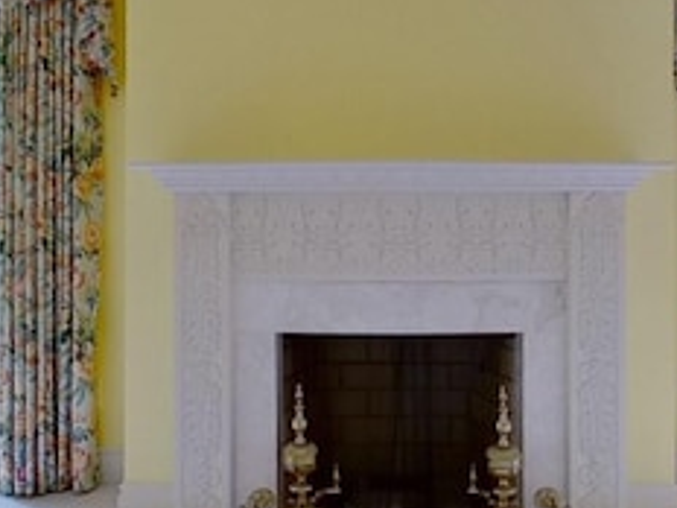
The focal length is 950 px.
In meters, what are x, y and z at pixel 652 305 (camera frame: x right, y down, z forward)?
(1.13, 0.18, 3.39)

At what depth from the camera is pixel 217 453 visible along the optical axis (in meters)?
3.24

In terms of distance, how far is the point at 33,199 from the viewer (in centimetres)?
370

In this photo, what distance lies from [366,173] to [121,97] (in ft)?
4.03

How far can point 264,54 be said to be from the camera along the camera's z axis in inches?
132

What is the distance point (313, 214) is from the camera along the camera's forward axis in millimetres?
3211

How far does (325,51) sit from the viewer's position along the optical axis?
11.0 ft

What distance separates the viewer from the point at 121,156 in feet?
12.5

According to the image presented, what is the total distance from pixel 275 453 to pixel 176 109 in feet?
4.07

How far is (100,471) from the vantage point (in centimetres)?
388

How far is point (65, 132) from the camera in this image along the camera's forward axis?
3.70 meters

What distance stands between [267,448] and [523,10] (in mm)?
1761

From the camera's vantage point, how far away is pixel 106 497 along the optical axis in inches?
147

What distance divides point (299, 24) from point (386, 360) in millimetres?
1228

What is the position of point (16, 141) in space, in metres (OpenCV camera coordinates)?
(-1.23, -0.44, 3.70)

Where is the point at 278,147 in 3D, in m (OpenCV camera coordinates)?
(-0.21, -0.38, 3.36)

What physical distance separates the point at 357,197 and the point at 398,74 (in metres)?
0.49

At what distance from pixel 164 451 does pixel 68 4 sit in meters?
1.73
